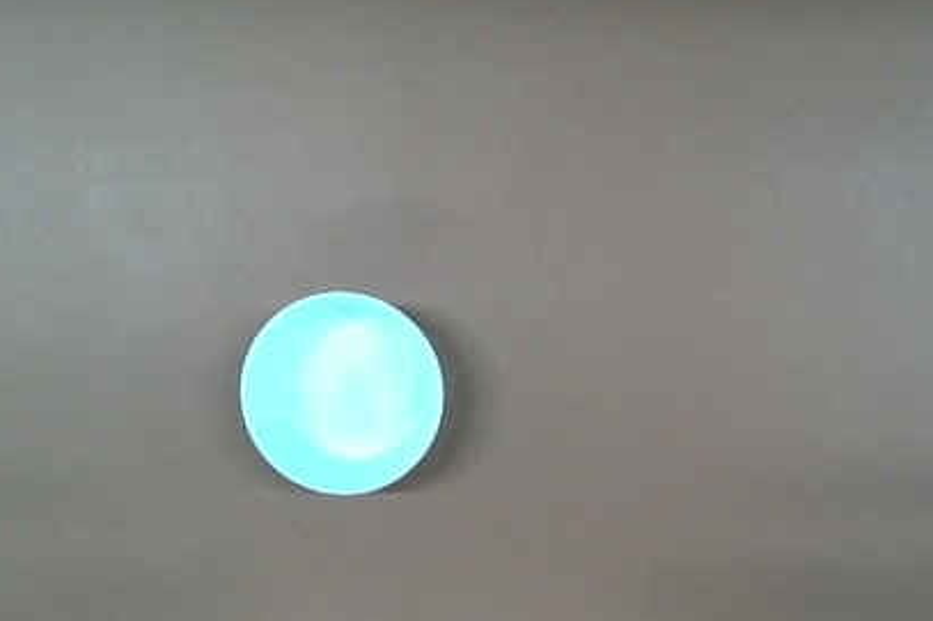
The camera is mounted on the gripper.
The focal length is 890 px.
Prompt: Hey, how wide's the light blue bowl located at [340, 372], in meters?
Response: My estimate is 0.121 meters.

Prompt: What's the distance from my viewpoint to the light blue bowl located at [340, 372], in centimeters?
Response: About 55.2 centimeters from the camera.

